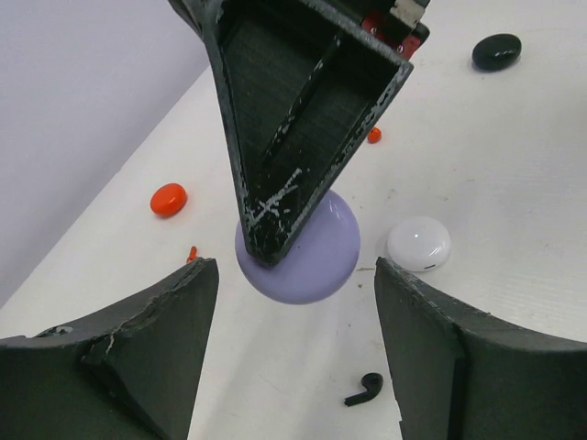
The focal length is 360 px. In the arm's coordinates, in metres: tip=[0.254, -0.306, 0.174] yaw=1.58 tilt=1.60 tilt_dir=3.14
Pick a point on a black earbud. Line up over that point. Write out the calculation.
Black earbud: pixel (371, 380)
Spot straight below the gripper: (294, 267)
Offset right in the picture ≈ -0.001 m
Offset up in the picture ≈ -0.002 m
Picture right, in the arm's axes = (cos(yaw), sin(yaw)) = (cos(1.58), sin(1.58)) = (-0.009, 1.000)
Picture up, in the arm's axes = (-sin(yaw), cos(yaw)) = (-1.000, -0.009)
Move = offset right × picture right + offset up × picture up = -0.001 × (-0.009, 1.000) + (-0.002) × (-1.000, -0.009) = (0.002, -0.001) m
Goal = tip + move = (0.254, -0.306) + (0.002, -0.001) = (0.256, -0.307) m
Distance to move = √(0.002² + (-0.001)²) = 0.002 m
Already lined up (within 0.02 m)? 0.002 < 0.02, so yes
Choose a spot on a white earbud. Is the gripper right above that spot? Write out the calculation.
White earbud: pixel (418, 243)
Spot straight below the gripper: (294, 267)
Offset right in the picture ≈ 0.053 m
Offset up in the picture ≈ 0.095 m
Picture right, in the arm's axes = (cos(yaw), sin(yaw)) = (cos(1.58), sin(1.58)) = (-0.009, 1.000)
Picture up, in the arm's axes = (-sin(yaw), cos(yaw)) = (-1.000, -0.009)
Move = offset right × picture right + offset up × picture up = 0.053 × (-0.009, 1.000) + 0.095 × (-1.000, -0.009) = (-0.095, 0.052) m
Goal = tip + move = (0.254, -0.306) + (-0.095, 0.052) = (0.159, -0.254) m
Distance to move = √((-0.095)² + 0.052²) = 0.108 m
Lined up (within 0.02 m)? 0.108 ≥ 0.02, so no
